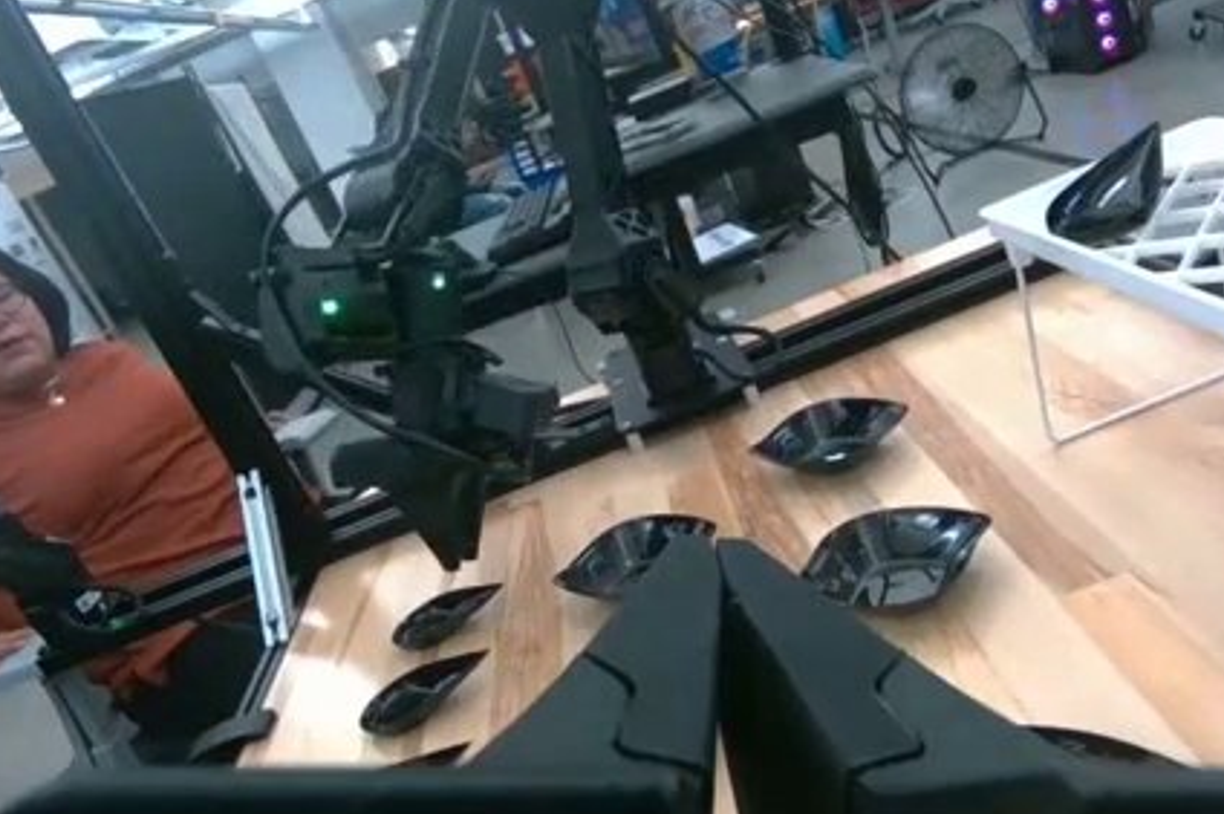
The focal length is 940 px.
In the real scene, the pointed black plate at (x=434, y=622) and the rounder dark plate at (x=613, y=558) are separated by 15.2 centimetres, point to point.
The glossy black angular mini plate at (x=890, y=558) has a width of 8.8 centimetres.
